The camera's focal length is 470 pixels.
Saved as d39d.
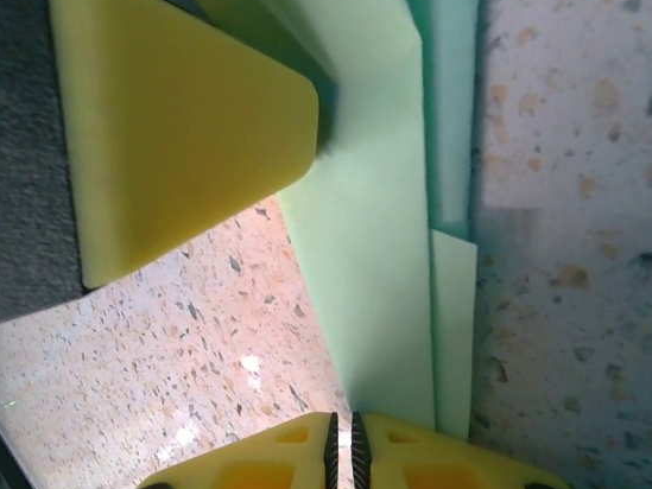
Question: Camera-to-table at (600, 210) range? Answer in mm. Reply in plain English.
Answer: As far as I can tell, the table at (600, 210) is 58 millimetres from the camera.

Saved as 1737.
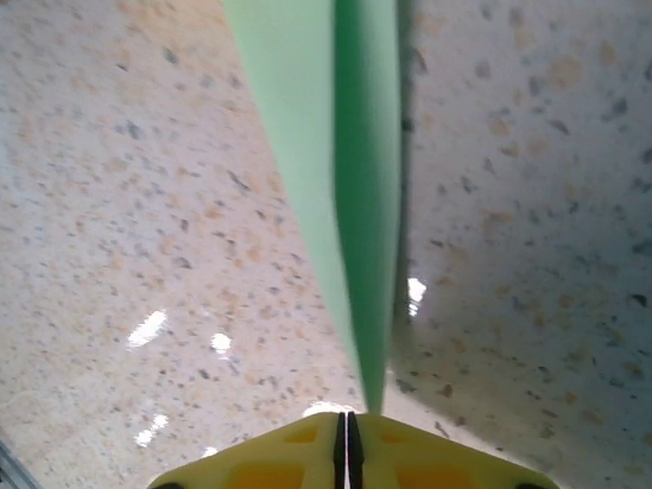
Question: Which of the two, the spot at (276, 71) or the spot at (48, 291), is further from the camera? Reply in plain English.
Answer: Of the spot at (276, 71) and the spot at (48, 291), the camera is farther from the spot at (48, 291).

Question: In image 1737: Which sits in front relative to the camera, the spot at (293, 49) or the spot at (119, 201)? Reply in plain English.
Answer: Between the spot at (119, 201) and the spot at (293, 49), the nearer to the camera turns out to be the spot at (293, 49).

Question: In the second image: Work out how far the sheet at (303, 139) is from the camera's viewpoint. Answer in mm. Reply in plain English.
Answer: The distance from the camera to the sheet at (303, 139) comes out to 94 millimetres.

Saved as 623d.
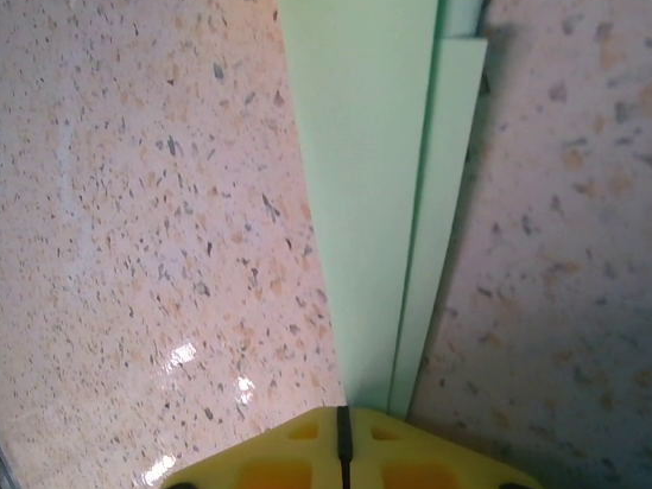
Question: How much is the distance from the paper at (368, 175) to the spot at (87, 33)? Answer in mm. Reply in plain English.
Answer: The estimated distance from the spot at (87, 33) to the paper at (368, 175) is 117 millimetres.

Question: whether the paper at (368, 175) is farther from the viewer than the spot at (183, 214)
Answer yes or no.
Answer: No.

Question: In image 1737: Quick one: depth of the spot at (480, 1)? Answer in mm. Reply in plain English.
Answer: Looking through the camera, the spot at (480, 1) is about 71 millimetres away.

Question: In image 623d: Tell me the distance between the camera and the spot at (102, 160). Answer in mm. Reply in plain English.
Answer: The depth at the spot at (102, 160) is 152 millimetres.

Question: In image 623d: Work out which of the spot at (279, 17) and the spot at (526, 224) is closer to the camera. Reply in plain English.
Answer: Between the spot at (279, 17) and the spot at (526, 224), the one that comes first in depth is the spot at (526, 224).

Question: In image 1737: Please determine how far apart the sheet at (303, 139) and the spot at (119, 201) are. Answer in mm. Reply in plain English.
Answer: Straight-line distance, the sheet at (303, 139) to the spot at (119, 201): 77 millimetres.

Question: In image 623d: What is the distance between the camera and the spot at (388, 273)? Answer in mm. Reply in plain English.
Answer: The distance from the camera to the spot at (388, 273) comes out to 81 millimetres.

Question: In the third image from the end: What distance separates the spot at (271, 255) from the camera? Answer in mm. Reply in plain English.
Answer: The spot at (271, 255) lies at roughly 101 millimetres from the camera.

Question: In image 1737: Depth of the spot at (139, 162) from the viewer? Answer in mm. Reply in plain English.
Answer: Relative to the camera, the spot at (139, 162) sits at a depth of 132 millimetres.

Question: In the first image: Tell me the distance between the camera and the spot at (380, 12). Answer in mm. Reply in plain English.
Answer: Measured from the camera, the spot at (380, 12) is 66 millimetres away.

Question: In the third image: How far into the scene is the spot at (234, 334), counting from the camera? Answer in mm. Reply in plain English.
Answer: The camera sees the spot at (234, 334) at a depth of 117 millimetres.

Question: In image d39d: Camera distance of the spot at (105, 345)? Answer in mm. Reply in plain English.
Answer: From where the picture was taken, the spot at (105, 345) is about 175 millimetres away.

